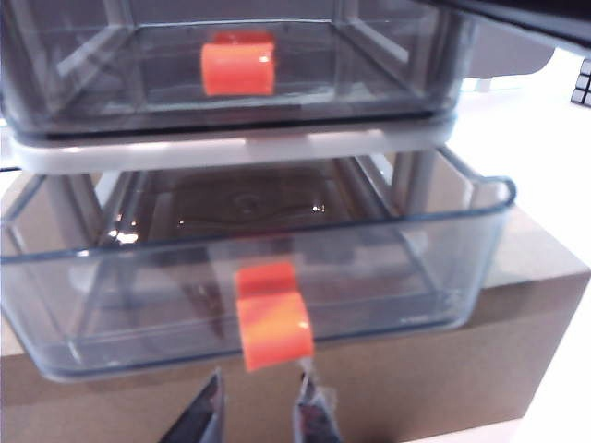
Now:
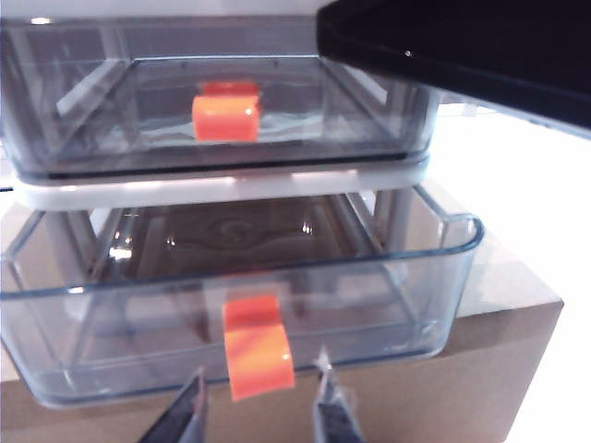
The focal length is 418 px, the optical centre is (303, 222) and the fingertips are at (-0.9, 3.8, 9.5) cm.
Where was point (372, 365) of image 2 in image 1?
[390, 338]
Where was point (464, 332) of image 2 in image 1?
[487, 304]
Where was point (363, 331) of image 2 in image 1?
[382, 302]
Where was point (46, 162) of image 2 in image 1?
[46, 123]
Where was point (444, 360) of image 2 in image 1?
[465, 333]
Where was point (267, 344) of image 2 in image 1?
[283, 313]
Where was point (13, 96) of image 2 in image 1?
[12, 59]
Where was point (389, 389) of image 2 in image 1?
[406, 364]
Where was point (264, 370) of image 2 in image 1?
[281, 340]
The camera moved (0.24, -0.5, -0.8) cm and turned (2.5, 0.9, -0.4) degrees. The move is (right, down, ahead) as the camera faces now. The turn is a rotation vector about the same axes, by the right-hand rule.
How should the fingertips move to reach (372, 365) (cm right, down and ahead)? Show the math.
Match in image 1: (390, 338)
Lens distortion: small
With the camera's turn undone = (390, 338) rotated by (-2.5, -0.9, 0.4) degrees = (383, 358)
Shift in x = 383 - 372 = 11 px
Pixels from centre = 383 - 303 = 80 px
Depth = (focal length * move right - pixels from centre * move ahead) / shift = (418 * 0.24 - 80 * (-0.8)) / 11 = (100.32 - (-64)) / 11 = 164.32 / 11 = 14.9 cm
Right of the camera = (x - centre x) * depth / focal length = (372 - 303) * 14.9 / 418 = 2.5 cm
Down from the camera = (y - centre y) * depth / focal length = (365 - 222) * 14.9 / 418 = 5.1 cm
Offset = (right, down, depth) - fingertips = (2.5, 5.1, 14.9) - (-0.9, 3.8, 9.5) = (3.4, 1.3, 5.4) cm
Between the fingers? no
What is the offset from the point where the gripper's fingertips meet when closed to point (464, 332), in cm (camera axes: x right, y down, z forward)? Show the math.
Match in image 1: (487, 304)
Lens distortion: small
With the camera's turn undone = (487, 304) rotated by (-2.5, -0.9, 0.4) degrees = (480, 324)
Shift in x = 480 - 464 = 16 px
Pixels from centre = 480 - 303 = 177 px
Depth = (focal length * move right - pixels from centre * move ahead) / shift = (418 * 0.24 - 177 * (-0.8)) / 16 = (100.32 - (-141.6)) / 16 = 241.92 / 16 = 15.1 cm
Right of the camera = (x - centre x) * depth / focal length = (464 - 303) * 15.1 / 418 = 5.8 cm
Down from the camera = (y - centre y) * depth / focal length = (332 - 222) * 15.1 / 418 = 4.0 cm
Offset = (right, down, depth) - fingertips = (5.8, 4.0, 15.1) - (-0.9, 3.8, 9.5) = (6.7, 0.2, 5.6) cm
Between the fingers? no
